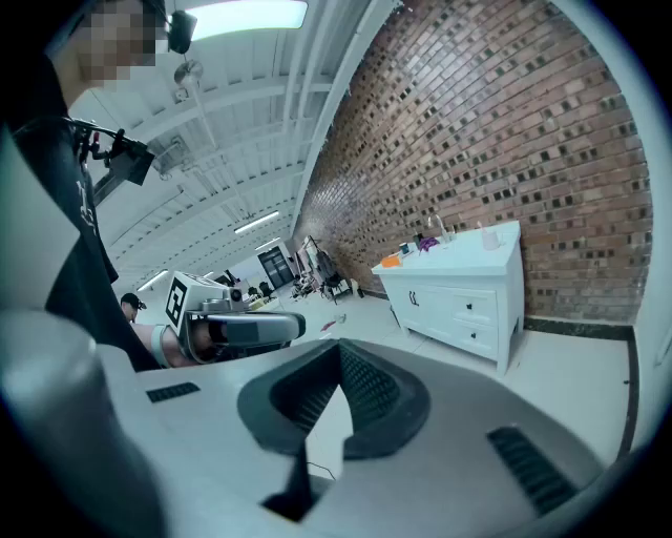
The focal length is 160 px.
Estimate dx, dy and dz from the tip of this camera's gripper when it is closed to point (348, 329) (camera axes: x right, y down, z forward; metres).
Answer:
(0.137, 0.866, 2.032)

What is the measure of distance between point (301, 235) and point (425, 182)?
172.62 inches

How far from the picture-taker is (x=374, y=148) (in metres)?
1.28

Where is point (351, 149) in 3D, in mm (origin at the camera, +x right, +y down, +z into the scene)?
(137, -1273, 1531)

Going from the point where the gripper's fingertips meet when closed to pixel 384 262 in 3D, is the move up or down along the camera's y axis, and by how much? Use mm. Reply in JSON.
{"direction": "up", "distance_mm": 72}

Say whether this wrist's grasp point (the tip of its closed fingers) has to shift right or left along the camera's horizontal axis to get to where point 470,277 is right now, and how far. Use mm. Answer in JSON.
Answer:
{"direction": "right", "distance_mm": 641}

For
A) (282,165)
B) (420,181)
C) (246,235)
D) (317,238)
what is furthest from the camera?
(246,235)

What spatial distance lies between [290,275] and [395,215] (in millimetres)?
4202

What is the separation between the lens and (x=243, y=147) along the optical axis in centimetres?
174.6

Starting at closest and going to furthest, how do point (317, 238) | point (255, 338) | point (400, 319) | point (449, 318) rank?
point (255, 338) < point (449, 318) < point (400, 319) < point (317, 238)

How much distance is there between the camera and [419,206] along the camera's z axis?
1.21 metres

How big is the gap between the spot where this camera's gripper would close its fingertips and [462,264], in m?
0.82

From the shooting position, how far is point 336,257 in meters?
3.58

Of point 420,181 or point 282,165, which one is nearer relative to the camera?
point 420,181

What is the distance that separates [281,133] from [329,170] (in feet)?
2.70

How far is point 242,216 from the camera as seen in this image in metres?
3.87

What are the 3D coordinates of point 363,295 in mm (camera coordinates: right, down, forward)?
(485, 609, 3015)

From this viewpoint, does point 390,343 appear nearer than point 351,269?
Yes

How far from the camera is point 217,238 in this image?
3906 mm

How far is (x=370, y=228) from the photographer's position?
1.98 meters

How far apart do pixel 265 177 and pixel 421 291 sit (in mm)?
3219

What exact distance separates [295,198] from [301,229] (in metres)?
1.05

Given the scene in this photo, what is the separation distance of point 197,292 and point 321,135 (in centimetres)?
237.1

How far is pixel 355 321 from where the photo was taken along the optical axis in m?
2.26

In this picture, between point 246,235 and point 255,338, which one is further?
point 246,235

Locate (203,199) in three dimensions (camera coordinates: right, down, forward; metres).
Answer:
(-2.475, -1.192, 2.244)

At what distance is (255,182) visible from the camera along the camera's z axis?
8.640 feet
